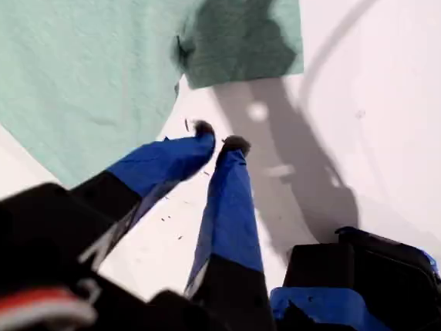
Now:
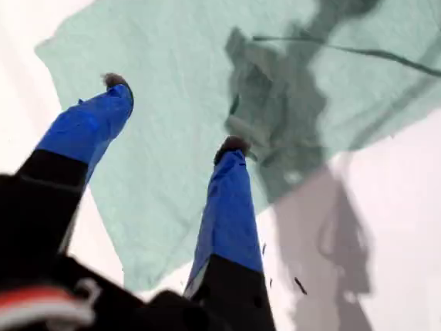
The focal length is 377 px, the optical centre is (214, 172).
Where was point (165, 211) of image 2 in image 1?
[86, 120]
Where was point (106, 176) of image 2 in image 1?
[22, 110]
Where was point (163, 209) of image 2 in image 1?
[83, 118]
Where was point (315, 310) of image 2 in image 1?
[258, 152]
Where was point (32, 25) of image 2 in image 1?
out of view
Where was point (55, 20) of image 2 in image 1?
out of view
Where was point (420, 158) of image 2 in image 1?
out of view
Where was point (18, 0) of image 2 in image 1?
out of view
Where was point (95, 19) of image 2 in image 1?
out of view
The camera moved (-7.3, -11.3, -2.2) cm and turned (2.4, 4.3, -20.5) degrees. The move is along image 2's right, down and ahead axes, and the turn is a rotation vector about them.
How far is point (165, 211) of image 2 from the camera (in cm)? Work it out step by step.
Match in image 1: (86, 120)
Lens distortion: small
With the camera's turn undone = (86, 120) rotated by (-2.4, -4.3, 20.5) degrees = (80, 87)
Parallax in y = 87 - 211 = -124 px
Pixels from centre = 87 - 172 = -85 px
Depth = (focal length * move down - pixels from centre * move ahead) / parallax = (377 * (-11.3) - (-85) * (-2.2)) / (-124) = (-4260.1 - 187) / (-124) = -4447.1 / (-124) = 35.9 cm
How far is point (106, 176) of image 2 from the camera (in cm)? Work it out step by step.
Match in image 1: (22, 110)
Lens distortion: small
With the camera's turn undone = (22, 110) rotated by (-2.4, -4.3, 20.5) degrees = (20, 54)
Parallax in y = 54 - 176 = -122 px
Pixels from centre = 54 - 172 = -118 px
Depth = (focal length * move down - pixels from centre * move ahead) / parallax = (377 * (-11.3) - (-118) * (-2.2)) / (-122) = (-4260.1 - 259.6) / (-122) = -4519.7 / (-122) = 37.0 cm
